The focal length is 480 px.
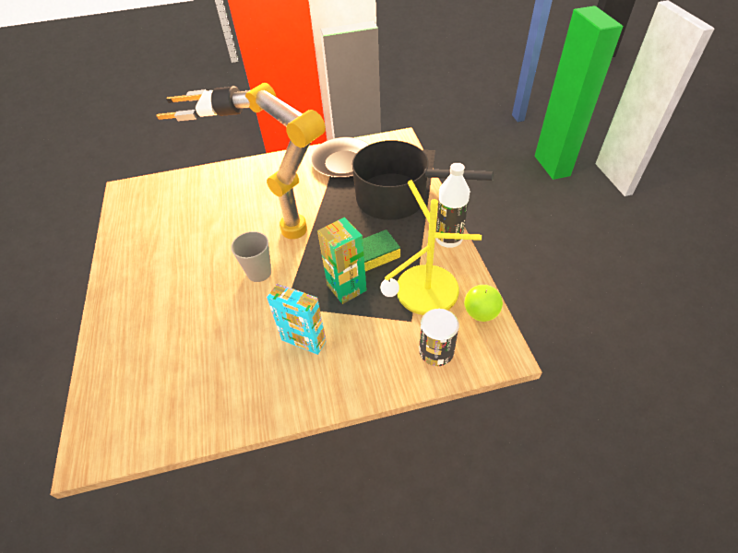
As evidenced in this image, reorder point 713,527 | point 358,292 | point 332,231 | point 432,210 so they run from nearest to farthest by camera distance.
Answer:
point 432,210, point 332,231, point 358,292, point 713,527

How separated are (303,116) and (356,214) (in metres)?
0.405

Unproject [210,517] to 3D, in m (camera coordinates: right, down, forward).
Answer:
(-0.553, 0.843, 1.670)

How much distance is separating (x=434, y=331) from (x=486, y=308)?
155 millimetres

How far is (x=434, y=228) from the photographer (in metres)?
0.951

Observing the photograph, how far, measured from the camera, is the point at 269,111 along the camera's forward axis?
109.1 cm

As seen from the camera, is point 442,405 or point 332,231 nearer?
point 332,231

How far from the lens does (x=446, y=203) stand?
3.612 ft

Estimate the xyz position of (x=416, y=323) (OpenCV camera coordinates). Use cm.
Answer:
(10.6, 10.6, 106.2)

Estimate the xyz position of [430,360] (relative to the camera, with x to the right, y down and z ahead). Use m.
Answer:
(0.126, 0.173, 0.978)

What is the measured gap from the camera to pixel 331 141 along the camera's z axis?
4.863ft

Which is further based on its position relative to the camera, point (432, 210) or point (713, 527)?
point (713, 527)

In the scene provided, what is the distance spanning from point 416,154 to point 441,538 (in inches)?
49.21

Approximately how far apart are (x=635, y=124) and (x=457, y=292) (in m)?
1.935

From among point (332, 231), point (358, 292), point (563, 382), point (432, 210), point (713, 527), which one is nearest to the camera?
point (432, 210)

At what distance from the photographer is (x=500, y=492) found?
1679mm

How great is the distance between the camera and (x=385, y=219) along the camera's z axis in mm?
1279

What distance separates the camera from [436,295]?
3.584 feet

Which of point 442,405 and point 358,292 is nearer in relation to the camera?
point 358,292

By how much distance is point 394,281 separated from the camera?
0.933m

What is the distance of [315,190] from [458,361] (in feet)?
2.165

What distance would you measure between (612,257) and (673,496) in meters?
1.110

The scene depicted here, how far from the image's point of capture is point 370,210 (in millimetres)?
1275
